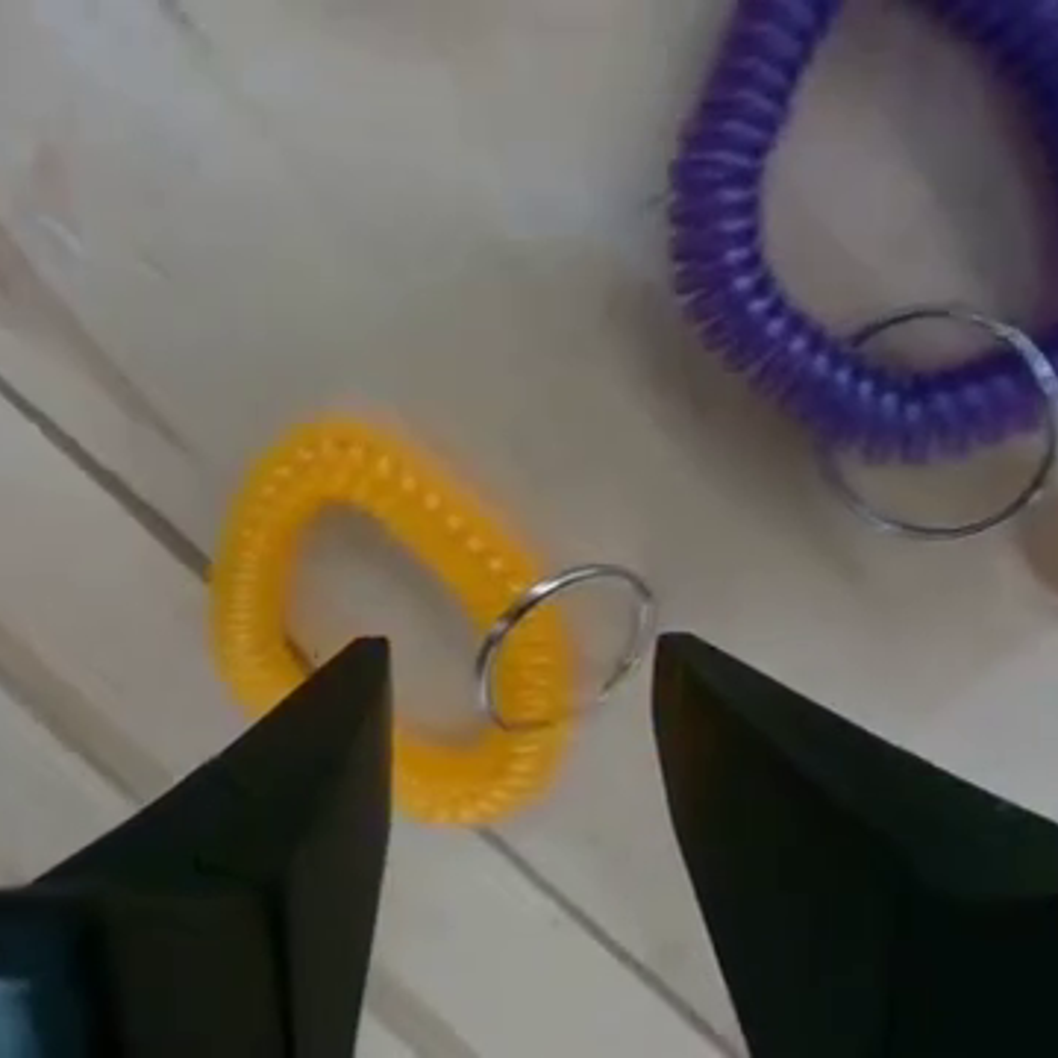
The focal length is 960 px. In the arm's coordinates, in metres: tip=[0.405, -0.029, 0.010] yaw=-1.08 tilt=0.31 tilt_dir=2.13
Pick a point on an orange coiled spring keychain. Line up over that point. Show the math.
Orange coiled spring keychain: pixel (342, 465)
Going straight down, the gripper lands at: (565, 638)
Offset right in the image ≈ -0.029 m
Offset up in the image ≈ 0.020 m
Image right, in the arm's axes = (cos(yaw), sin(yaw)) = (cos(-1.08), sin(-1.08)) = (0.471, -0.882)
Image up, in the arm's axes = (-sin(yaw), cos(yaw)) = (0.882, 0.471)
Move = offset right × image right + offset up × image up = -0.029 × (0.471, -0.882) + 0.020 × (0.882, 0.471) = (0.004, 0.035) m
Goal = tip + move = (0.405, -0.029) + (0.004, 0.035) = (0.409, 0.006) m
Distance to move = √(0.004² + 0.035²) = 0.035 m
Already lined up (within 0.02 m)? 0.035 ≥ 0.02, so no
